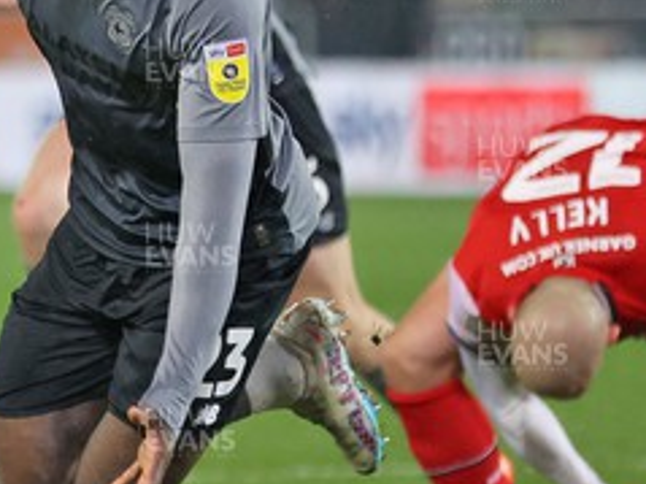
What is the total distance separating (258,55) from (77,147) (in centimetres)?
94

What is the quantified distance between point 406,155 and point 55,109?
2967 millimetres

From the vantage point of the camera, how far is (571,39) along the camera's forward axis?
125 feet

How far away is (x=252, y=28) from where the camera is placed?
8752mm

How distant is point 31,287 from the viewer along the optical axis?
9.86m

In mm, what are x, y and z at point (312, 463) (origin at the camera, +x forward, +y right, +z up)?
(16951, -37, -755)

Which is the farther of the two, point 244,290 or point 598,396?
point 598,396

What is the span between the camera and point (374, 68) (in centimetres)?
3788

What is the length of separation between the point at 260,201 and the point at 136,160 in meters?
0.27

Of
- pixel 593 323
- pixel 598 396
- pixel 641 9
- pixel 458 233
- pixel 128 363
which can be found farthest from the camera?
pixel 641 9

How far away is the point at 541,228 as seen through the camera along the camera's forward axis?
1222 centimetres

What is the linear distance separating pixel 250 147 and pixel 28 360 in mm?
1129

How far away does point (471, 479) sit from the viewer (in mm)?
12626

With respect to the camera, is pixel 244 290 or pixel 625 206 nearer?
pixel 244 290

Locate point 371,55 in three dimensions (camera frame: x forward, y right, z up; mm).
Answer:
(39507, 386, 1481)

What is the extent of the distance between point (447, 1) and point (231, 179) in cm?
3204

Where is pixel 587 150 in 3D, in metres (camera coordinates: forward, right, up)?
(12.58, 0.67, 0.23)

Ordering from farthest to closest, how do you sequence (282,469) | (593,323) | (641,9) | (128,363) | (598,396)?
(641,9) → (598,396) → (282,469) → (593,323) → (128,363)

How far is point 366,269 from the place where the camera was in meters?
27.6

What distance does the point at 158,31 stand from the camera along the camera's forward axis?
8894 millimetres

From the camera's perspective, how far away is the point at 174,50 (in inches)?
347

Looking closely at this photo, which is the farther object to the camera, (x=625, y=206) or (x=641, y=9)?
(x=641, y=9)

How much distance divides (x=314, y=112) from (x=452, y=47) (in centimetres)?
2483
